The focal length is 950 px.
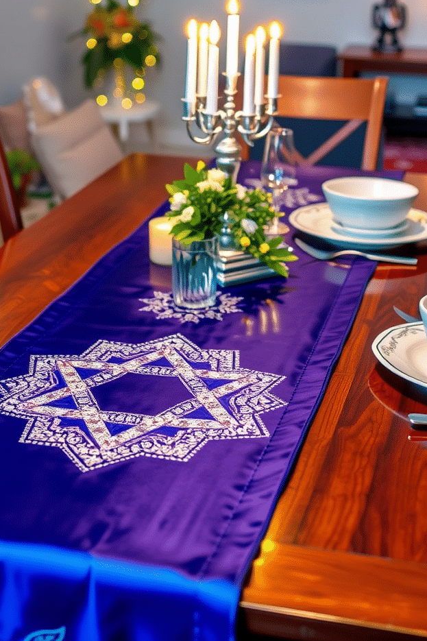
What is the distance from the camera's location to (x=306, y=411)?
122 centimetres

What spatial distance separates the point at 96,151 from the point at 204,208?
2.46 meters

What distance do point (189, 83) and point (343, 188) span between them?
403 mm

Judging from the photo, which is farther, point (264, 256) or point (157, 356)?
point (264, 256)

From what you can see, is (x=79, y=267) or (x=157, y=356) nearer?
(x=157, y=356)

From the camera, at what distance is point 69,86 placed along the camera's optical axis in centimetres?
556

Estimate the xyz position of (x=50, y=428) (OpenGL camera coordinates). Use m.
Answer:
(-0.20, -0.13, -1.17)

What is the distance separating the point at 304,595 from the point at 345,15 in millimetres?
5211

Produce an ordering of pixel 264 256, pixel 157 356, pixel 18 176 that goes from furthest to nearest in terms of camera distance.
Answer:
pixel 18 176
pixel 264 256
pixel 157 356

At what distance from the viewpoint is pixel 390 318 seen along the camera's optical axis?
4.99ft

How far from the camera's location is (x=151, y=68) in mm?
5941

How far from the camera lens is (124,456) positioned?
1.11 meters

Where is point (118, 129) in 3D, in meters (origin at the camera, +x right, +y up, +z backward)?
(-0.60, 1.21, -5.93)

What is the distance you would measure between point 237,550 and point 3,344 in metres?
0.59

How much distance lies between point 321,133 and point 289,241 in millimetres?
1511

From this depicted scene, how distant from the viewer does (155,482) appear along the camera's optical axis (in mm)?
1059

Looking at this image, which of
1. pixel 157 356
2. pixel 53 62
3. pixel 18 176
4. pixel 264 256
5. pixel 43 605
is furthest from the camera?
pixel 53 62

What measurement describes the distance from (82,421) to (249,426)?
0.21m

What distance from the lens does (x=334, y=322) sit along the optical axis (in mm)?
1490

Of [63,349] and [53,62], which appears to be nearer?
[63,349]

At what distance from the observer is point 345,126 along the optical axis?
2.65 meters

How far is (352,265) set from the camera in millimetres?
1742

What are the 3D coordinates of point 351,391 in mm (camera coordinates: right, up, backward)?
(182, -94, -1283)
